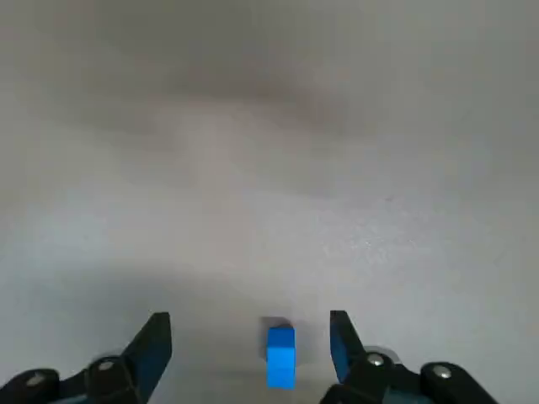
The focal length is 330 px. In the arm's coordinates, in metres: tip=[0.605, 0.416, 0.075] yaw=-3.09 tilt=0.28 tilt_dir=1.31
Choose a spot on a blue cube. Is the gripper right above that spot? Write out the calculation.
Blue cube: at (280, 353)
Where the gripper would land: (266, 248)
Error right in the image ~ 0.010 m
Error up in the image ~ -0.071 m
Image right, in the arm's axes = (cos(yaw), sin(yaw)) = (cos(-3.09), sin(-3.09)) = (-0.999, -0.052)
Image up, in the arm's axes = (-sin(yaw), cos(yaw)) = (0.052, -0.999)
Move = error right * image right + error up * image up = 0.010 * (-0.999, -0.052) + (-0.071) * (0.052, -0.999) = (-0.014, 0.070) m
Target = tip + move = (0.605, 0.416) + (-0.014, 0.070) = (0.591, 0.486) m
Distance to move = sqrt((-0.014)**2 + 0.070**2) = 0.071 m
Lined up (within 0.02 m)? 0.071 >= 0.02, so no
